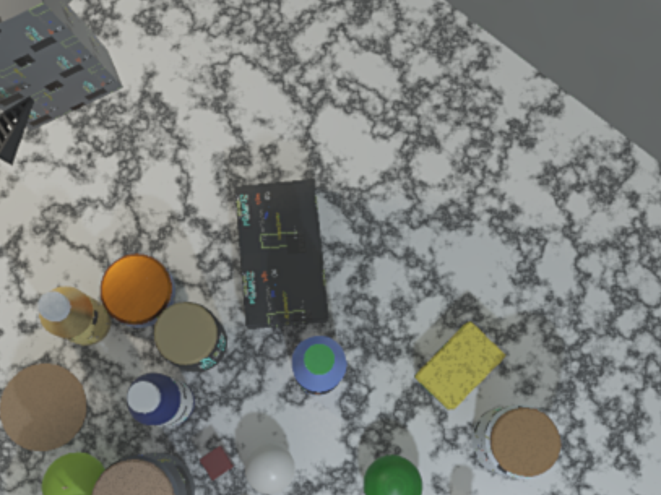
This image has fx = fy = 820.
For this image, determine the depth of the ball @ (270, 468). 88.3 cm
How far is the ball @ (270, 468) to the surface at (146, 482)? 14.6 cm
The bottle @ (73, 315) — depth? 85.7 cm
